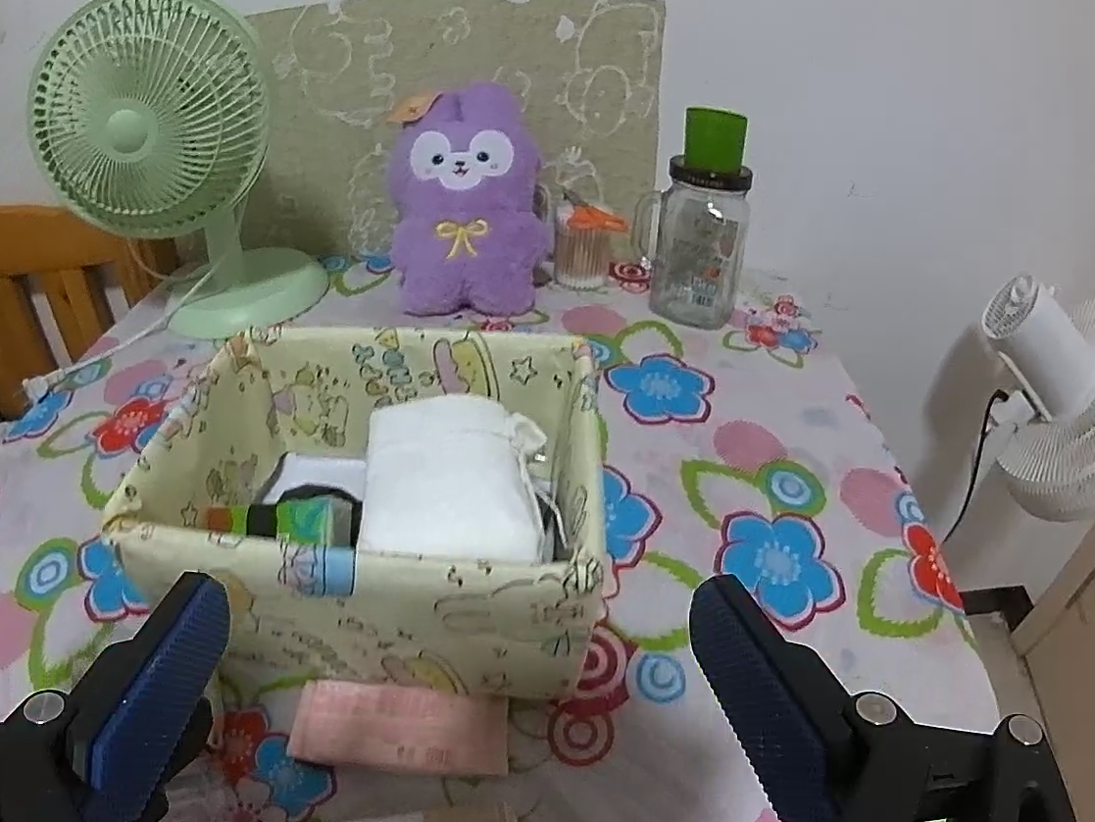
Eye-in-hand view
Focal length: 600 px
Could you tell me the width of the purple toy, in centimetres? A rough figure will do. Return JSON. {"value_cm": 12}
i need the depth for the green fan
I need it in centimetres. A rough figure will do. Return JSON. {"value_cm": 35}
